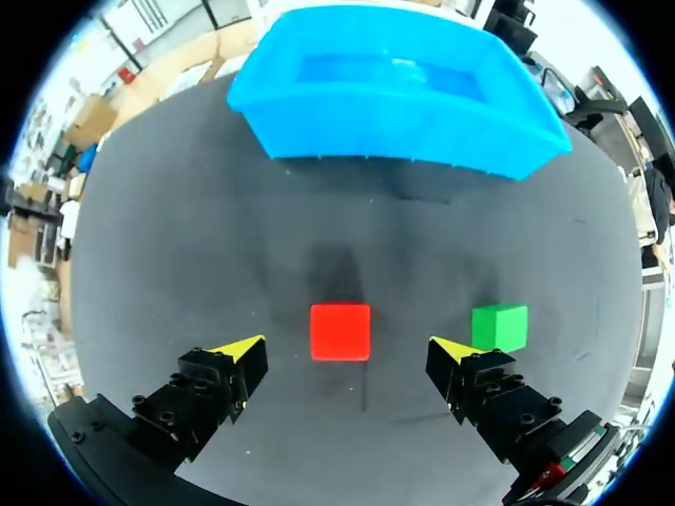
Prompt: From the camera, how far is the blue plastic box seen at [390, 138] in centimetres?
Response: Roughly 12.7 centimetres from the viewpoint.

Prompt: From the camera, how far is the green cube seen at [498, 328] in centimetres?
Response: Roughly 10.8 centimetres from the viewpoint.

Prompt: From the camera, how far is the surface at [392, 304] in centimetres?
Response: Roughly 13.8 centimetres from the viewpoint.

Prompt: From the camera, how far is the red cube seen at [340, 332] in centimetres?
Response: Roughly 10.8 centimetres from the viewpoint.

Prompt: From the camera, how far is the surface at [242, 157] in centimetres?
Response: Roughly 15.3 centimetres from the viewpoint.

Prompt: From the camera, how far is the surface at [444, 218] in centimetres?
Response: Roughly 14.6 centimetres from the viewpoint.

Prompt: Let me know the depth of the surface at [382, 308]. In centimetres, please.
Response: Around 13.8 centimetres.

